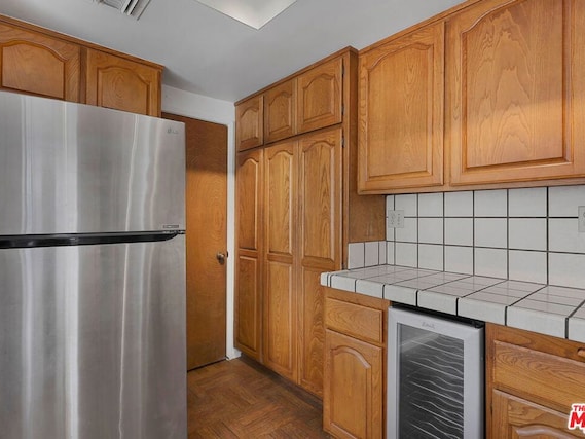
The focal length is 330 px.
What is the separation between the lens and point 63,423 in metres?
1.25

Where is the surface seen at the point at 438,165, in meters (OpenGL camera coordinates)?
(0.71, 0.27, -1.60)

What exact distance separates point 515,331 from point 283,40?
172 centimetres

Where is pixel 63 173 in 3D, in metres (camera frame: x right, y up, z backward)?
(-0.88, 0.18, -1.24)

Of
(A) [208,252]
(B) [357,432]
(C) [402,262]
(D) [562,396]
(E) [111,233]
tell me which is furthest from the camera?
(A) [208,252]

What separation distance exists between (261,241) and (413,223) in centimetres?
109

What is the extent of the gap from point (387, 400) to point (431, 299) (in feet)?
1.76

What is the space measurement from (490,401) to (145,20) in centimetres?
221

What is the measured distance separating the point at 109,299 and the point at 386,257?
1586 millimetres

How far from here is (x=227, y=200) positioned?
276 cm

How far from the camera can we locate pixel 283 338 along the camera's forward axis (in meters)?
2.29

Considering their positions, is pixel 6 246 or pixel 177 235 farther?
pixel 177 235

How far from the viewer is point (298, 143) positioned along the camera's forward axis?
85.5 inches

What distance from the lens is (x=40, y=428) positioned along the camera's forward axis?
3.98 feet

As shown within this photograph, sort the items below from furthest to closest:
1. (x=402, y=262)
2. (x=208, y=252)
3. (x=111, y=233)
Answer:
(x=208, y=252) → (x=402, y=262) → (x=111, y=233)

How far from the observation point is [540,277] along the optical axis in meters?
1.54

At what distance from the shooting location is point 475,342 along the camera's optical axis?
3.89 ft

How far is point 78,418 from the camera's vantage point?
50.4 inches

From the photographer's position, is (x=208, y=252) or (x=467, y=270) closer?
(x=467, y=270)

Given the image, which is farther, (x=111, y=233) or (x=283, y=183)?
(x=283, y=183)

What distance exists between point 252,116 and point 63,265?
5.81ft

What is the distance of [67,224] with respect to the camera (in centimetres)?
125

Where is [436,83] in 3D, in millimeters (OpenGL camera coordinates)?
(700, 660, -1597)
